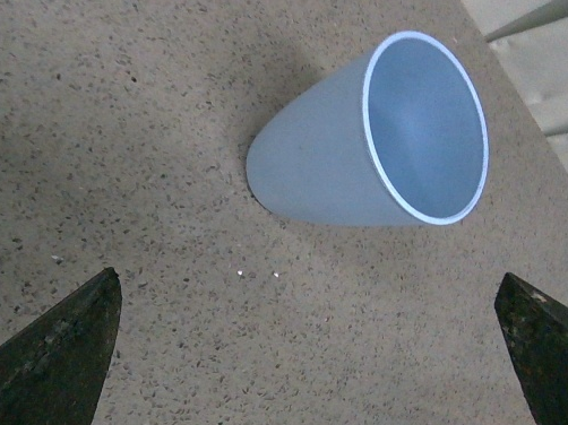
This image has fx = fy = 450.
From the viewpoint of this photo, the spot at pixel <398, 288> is 31.7 cm away.
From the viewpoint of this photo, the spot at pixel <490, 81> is 42.2 cm away.
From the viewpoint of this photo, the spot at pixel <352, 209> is 19.0 cm away.
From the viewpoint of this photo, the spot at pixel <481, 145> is 20.5 cm away.
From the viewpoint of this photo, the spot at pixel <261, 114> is 26.3 cm away.
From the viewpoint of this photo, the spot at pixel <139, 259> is 21.1 cm away.
